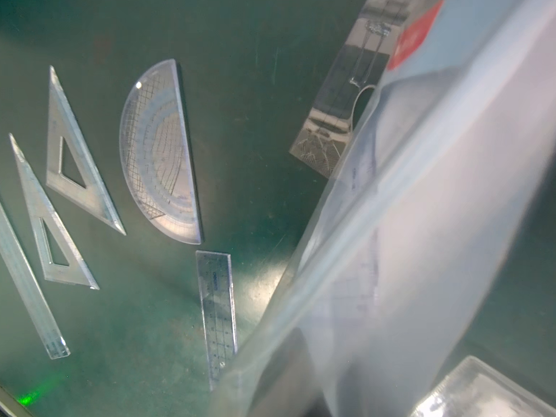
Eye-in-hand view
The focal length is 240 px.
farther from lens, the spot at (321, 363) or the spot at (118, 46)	the spot at (118, 46)
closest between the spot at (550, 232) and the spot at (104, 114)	the spot at (550, 232)
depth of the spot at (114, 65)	6 in
